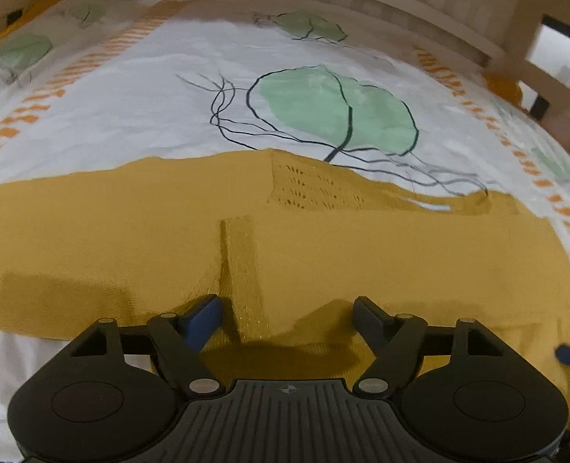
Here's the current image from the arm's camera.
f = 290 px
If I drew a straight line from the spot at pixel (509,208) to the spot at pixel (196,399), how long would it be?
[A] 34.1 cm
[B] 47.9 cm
A
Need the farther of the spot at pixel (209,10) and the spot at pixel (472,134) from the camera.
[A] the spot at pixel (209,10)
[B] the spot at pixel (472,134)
A
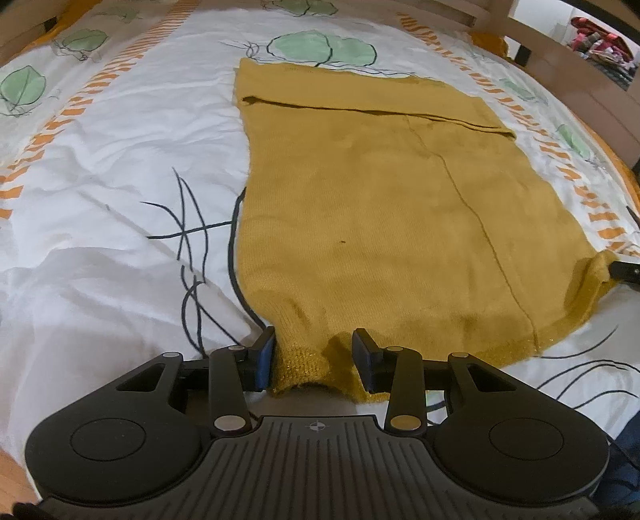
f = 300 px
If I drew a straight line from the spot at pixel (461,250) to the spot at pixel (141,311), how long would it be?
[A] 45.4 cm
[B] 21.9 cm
B
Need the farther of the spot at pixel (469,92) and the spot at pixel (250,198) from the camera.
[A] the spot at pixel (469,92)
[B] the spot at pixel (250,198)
A
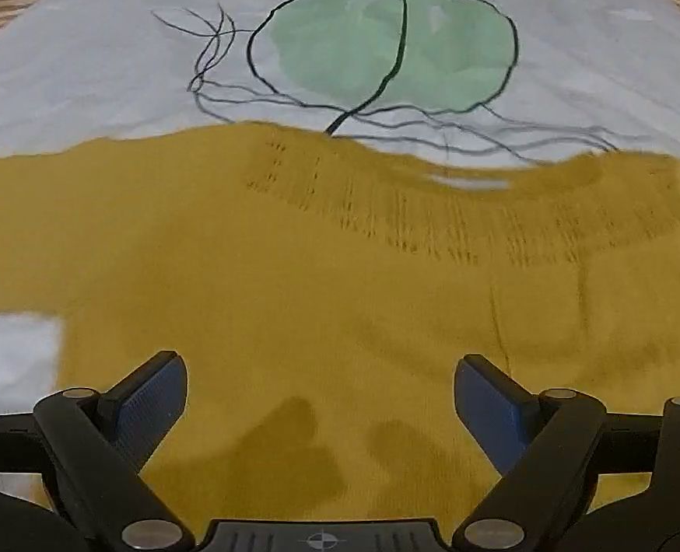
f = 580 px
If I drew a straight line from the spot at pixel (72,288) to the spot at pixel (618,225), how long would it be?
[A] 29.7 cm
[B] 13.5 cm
A
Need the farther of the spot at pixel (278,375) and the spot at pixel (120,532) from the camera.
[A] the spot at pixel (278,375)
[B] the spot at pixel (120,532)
A
